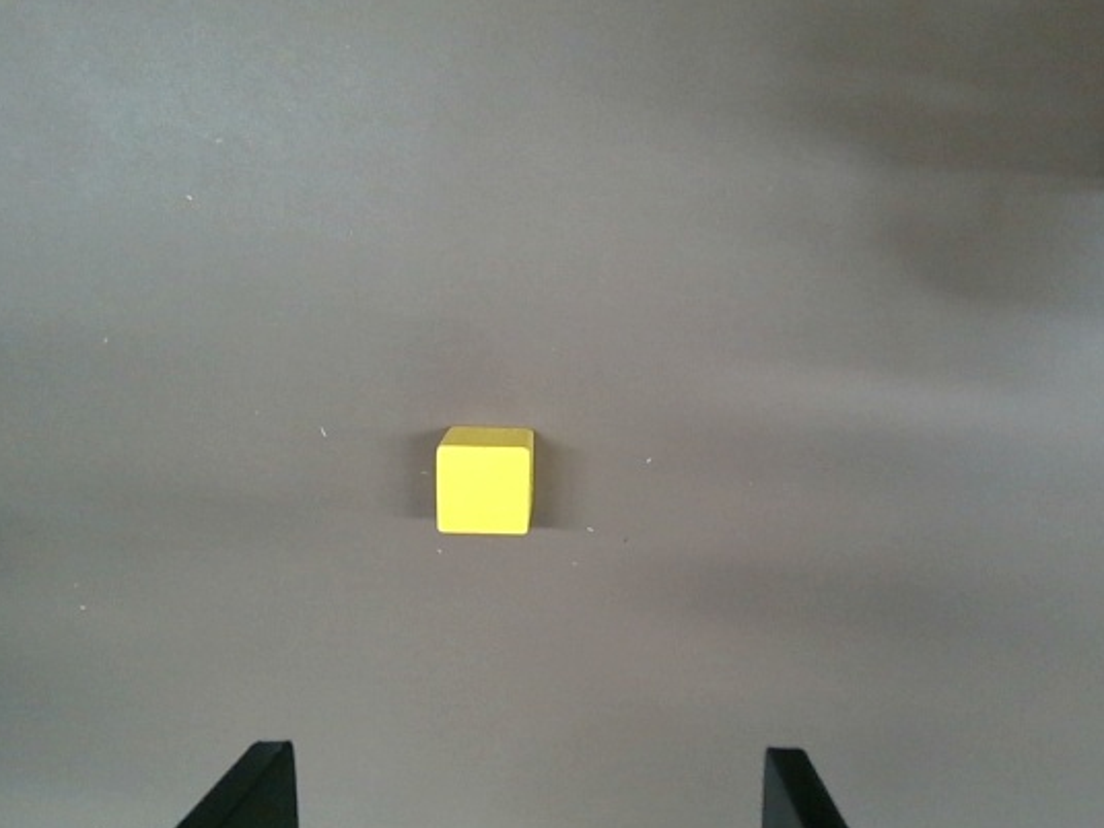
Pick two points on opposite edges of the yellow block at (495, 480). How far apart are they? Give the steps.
True span ≈ 5.0 cm
Opposite edges: (437, 480), (532, 480)
Span in pixels = 532 - 437 = 95 px
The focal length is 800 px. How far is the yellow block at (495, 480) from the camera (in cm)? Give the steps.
Distance from the camera = focal length · true span / span in pixels = 800 · 5.0 / 95 = 42.1 cm
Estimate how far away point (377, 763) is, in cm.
53.3
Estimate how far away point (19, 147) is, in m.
0.421
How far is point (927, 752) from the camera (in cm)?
54.1
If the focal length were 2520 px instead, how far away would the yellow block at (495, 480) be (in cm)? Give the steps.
Distance from the camera = focal length · true span / span in pixels = 2520 · 5.0 / 95 = 132.6 cm
